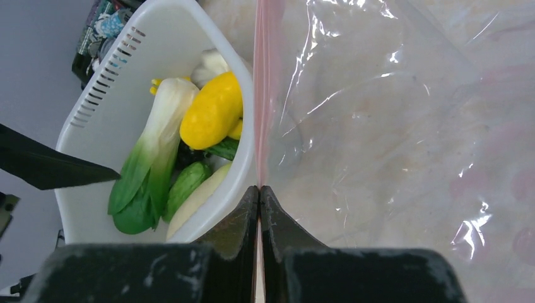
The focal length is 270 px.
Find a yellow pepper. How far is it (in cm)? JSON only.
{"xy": [214, 113], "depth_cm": 32.7}
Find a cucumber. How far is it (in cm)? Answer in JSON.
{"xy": [195, 173], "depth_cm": 39.6}
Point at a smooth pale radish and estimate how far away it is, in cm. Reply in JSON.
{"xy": [203, 189], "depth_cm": 34.7}
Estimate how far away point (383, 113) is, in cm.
30.3
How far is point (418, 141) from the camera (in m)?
0.279
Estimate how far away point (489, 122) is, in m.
0.249
